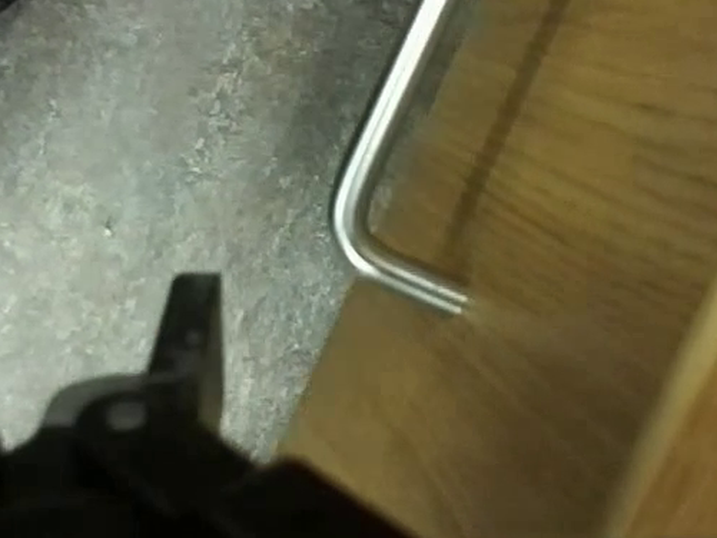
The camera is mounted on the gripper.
Distance between the spot at pixel column 152, row 512 and the spot at pixel column 100, row 299 please
Use cm. Use a full sentence.
Answer:
As the crow flies, the spot at pixel column 152, row 512 to the spot at pixel column 100, row 299 is 88.4 cm.
What's the distance from my viewpoint to the spot at pixel column 100, row 299 in cm? Use a full sentence.
Answer:
From the viewpoint of this photo, the spot at pixel column 100, row 299 is 95.9 cm away.
Guess how far the spot at pixel column 152, row 512 is from the lens. Use cm. Use a full sentence.
Answer:
The camera sees the spot at pixel column 152, row 512 at a depth of 10.2 cm.
I'd like the distance from the camera to the spot at pixel column 382, row 7. Use cm. Use a full sentence.
Answer:
By my estimate, the spot at pixel column 382, row 7 is 95.6 cm from the camera.
